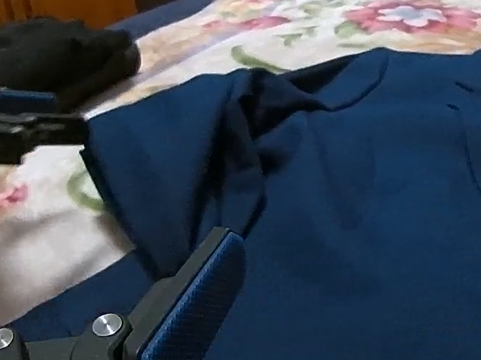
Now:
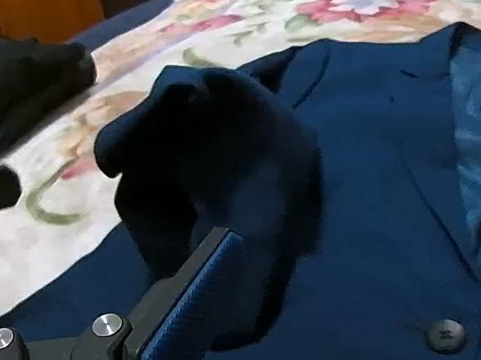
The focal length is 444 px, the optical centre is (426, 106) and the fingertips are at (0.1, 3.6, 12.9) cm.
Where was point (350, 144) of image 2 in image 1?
[412, 150]
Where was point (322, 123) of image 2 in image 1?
[383, 129]
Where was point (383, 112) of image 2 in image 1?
[445, 121]
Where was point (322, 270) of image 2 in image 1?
[384, 269]
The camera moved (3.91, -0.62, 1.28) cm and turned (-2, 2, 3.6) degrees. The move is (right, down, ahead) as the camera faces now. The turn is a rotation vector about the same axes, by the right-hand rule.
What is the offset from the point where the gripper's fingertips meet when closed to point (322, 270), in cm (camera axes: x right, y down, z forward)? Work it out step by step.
Same point in image 1: (384, 269)
Lens distortion: too large to triangulate
Depth by eye ≈ 21.2 cm
Right of the camera ≈ -5.3 cm
Down from the camera ≈ 8.5 cm
From the fingertips = (right, down, depth) - fingertips = (-5.3, 8.5, 21.2) - (0.1, 3.6, 12.9) = (-5.4, 4.9, 8.3) cm
Between the fingers? no
